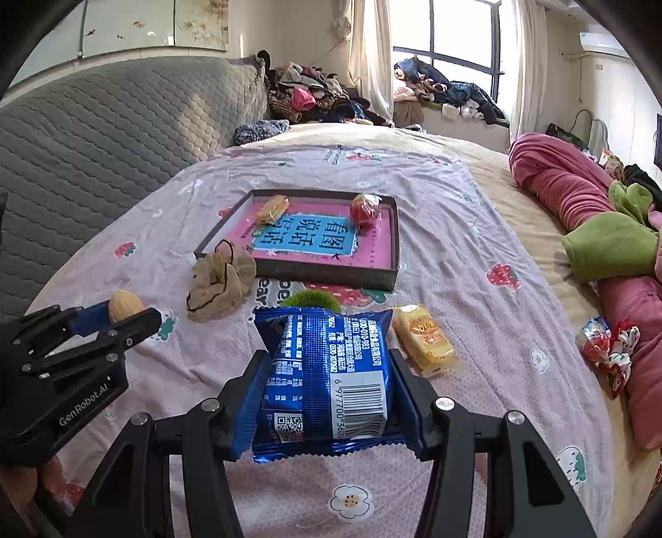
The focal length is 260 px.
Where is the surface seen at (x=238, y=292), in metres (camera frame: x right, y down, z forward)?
(-0.110, 0.004, 0.297)

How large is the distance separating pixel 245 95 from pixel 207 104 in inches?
15.01

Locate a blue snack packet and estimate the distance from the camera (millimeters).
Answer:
(329, 373), 98 millimeters

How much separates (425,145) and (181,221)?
3.674 ft

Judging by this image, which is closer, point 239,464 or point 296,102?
point 239,464

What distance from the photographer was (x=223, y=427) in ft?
0.216

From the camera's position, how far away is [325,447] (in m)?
0.089

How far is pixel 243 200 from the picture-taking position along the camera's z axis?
0.483 m

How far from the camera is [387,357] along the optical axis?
0.336 ft

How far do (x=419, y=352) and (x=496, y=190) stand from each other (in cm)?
70.0

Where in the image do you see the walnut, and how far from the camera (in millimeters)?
[125, 304], 134 millimeters

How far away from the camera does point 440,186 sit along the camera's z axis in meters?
0.574

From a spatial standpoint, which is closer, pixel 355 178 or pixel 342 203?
pixel 342 203

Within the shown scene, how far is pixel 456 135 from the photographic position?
2.139 m

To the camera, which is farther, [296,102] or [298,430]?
[296,102]

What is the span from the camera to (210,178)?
653 mm

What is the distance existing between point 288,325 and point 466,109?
3.008m

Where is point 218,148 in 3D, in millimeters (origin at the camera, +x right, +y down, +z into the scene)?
(-541, -689, 1020)

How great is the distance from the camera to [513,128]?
1765 millimetres
